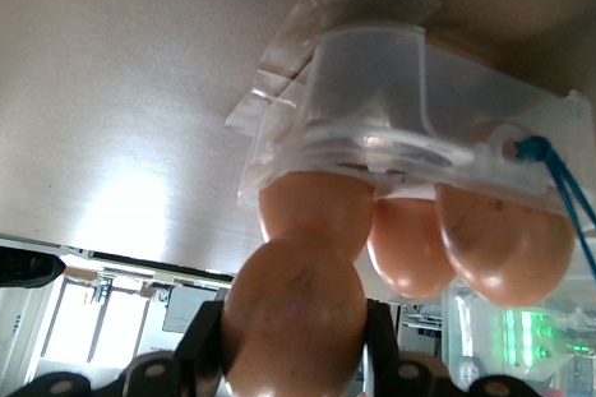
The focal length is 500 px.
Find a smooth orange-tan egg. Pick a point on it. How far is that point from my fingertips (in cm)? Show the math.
Where the fingertips would meet: at (297, 328), depth ≈ 16.4 cm
Smooth orange-tan egg: at (407, 252), depth ≈ 18.0 cm
Ahead = object depth - fingertip depth = 18.0 - 16.4 = 1.6 cm
Right of the fingertips ≈ 3.9 cm
Down from the fingertips ≈ -2.2 cm
Straight-line distance = sqrt(ahead^2 + right^2 + down^2) = sqrt(1.6^2 + 3.9^2 + (-2.2)^2) = 4.8 cm
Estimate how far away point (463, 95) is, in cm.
13.0
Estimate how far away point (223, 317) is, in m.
0.14
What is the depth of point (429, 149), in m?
0.12
